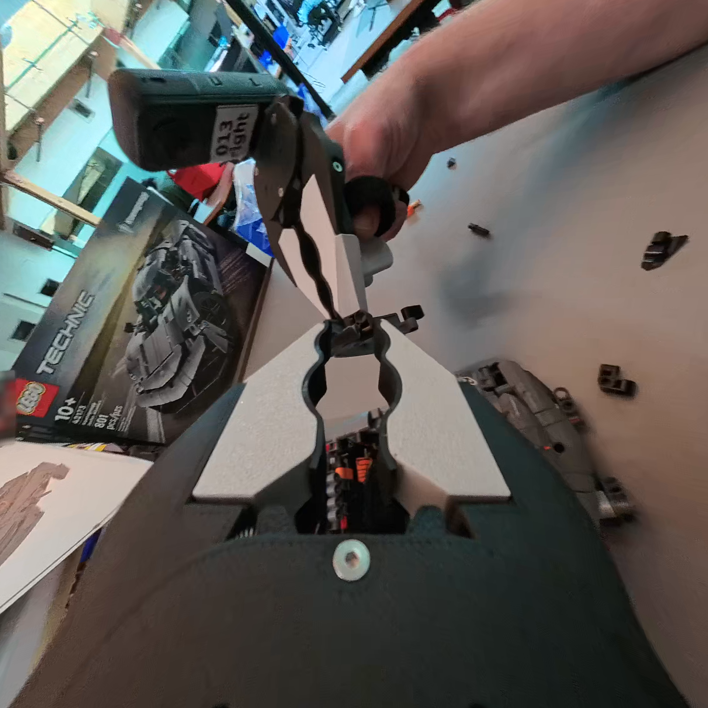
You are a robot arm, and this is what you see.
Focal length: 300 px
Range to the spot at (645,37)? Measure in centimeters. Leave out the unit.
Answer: 19.5
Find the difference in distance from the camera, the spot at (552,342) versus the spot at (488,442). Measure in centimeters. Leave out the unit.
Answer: 13.0
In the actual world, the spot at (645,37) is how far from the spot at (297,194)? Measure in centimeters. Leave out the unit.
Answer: 25.0
